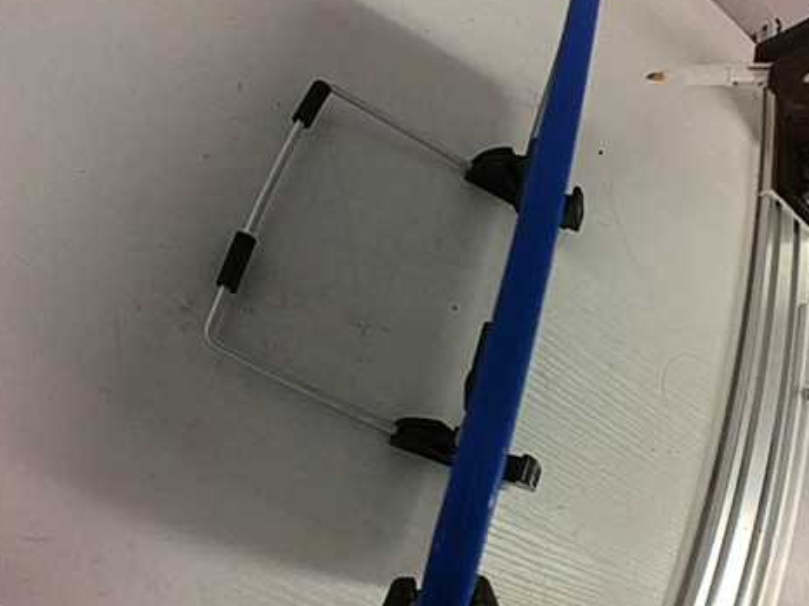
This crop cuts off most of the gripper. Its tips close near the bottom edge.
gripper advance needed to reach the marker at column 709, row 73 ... 17.1 centimeters
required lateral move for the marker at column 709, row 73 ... right
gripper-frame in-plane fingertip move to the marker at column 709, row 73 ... right: 10.7 centimeters, up: 7.7 centimeters
